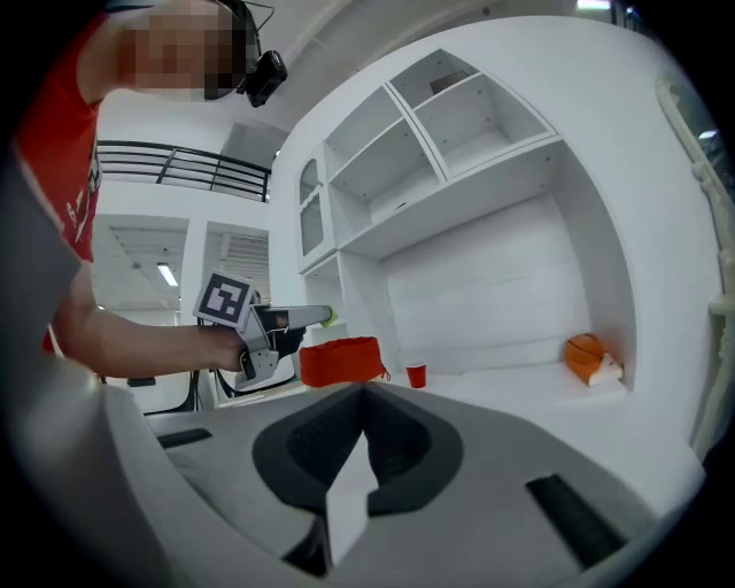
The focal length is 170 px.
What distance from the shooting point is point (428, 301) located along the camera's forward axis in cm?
59.4

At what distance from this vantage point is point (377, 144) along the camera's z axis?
0.477m

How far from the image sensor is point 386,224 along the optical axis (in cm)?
46.2

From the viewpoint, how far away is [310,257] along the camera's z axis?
67.8cm

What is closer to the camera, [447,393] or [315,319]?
[315,319]

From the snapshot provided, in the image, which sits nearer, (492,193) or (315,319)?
(315,319)

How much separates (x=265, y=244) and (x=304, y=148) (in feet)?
4.844

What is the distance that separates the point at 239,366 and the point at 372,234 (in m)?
0.459

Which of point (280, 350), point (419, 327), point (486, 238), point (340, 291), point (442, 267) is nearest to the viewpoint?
point (280, 350)

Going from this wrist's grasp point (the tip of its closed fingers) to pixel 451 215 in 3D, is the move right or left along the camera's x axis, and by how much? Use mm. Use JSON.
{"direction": "right", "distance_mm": 247}

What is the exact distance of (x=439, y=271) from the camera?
1.860ft

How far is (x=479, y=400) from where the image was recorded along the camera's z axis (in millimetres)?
310

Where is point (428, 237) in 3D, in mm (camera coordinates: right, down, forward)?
(214, -193, 574)

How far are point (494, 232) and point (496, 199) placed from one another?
0.343 feet

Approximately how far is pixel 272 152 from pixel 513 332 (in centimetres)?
383.3

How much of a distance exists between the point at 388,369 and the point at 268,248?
2.608 metres

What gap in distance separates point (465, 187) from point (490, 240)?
0.682ft

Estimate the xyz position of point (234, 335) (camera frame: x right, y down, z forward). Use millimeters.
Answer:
(-178, 59, 196)

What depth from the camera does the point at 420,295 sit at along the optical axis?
615mm

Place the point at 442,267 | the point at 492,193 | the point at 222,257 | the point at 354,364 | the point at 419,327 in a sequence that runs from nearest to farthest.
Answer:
the point at 354,364, the point at 492,193, the point at 442,267, the point at 419,327, the point at 222,257

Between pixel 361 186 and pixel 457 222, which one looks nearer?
pixel 457 222

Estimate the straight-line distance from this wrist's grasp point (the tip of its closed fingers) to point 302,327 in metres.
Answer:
0.167

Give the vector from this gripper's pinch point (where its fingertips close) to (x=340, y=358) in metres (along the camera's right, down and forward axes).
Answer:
(-0.042, 0.066, 0.190)

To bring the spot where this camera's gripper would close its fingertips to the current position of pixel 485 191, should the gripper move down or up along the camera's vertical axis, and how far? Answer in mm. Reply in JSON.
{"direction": "up", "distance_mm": 299}

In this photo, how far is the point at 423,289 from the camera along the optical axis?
2.000 feet

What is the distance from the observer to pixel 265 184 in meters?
2.175

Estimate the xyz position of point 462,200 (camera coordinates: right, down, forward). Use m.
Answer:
(0.238, -0.233, 0.377)
